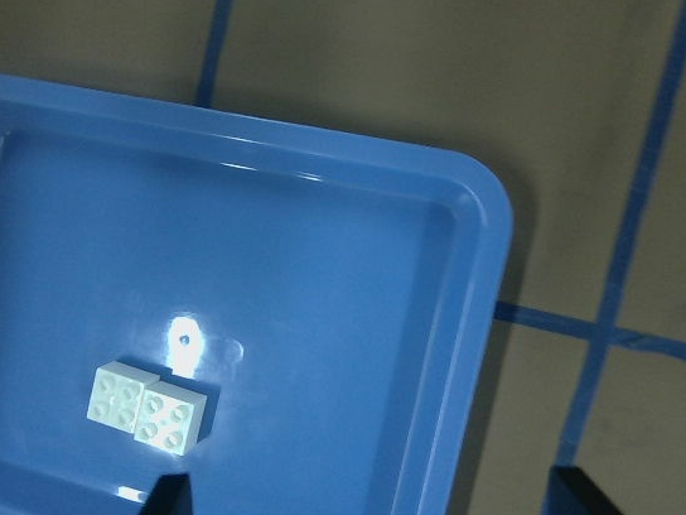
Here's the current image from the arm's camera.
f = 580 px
What's the straight distance from pixel (318, 145) over to pixel (469, 294), in millimetres? Leave out the unit.
Answer:
106
For this image, determine the depth of pixel (191, 340). Answer in millimetres. Leave out the unit.
Answer:
344
400 millimetres: is pixel (468, 231) farther than that from the camera? Write 1 for yes and 0 for no.
Answer:
0
How far does pixel (612, 457) sit from pixel (191, 340), in millimetres? Leave out the unit.
Answer:
241
